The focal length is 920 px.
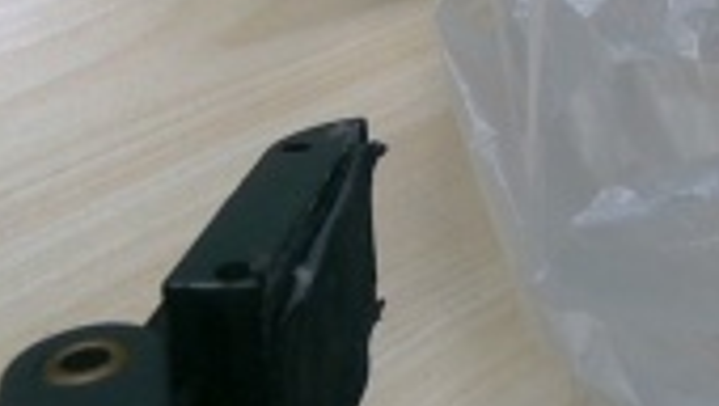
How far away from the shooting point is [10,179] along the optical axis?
8.99 inches

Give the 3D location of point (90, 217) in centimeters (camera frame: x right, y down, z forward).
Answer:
(-5.8, 0.3, 22.0)

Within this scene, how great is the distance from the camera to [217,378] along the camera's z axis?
74mm

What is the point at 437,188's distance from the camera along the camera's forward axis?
0.220 meters

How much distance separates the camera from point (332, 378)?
88 millimetres

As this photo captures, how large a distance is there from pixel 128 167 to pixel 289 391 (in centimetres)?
16.2

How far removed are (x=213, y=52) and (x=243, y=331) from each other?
18.8 cm

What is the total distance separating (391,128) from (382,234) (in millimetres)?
33

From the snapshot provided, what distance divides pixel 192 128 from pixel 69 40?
0.048 metres

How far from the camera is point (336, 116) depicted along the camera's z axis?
23.6cm

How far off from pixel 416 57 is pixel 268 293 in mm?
182

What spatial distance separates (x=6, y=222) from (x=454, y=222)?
0.325 ft

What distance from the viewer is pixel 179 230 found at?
0.216 metres

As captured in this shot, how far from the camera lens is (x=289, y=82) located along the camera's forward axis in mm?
244

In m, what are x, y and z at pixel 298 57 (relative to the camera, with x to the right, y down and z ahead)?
(-0.016, -0.039, 0.249)

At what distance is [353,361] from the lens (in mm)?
96

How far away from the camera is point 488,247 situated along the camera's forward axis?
0.685 feet

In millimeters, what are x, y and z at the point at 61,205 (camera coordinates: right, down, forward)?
(-65, 0, 223)
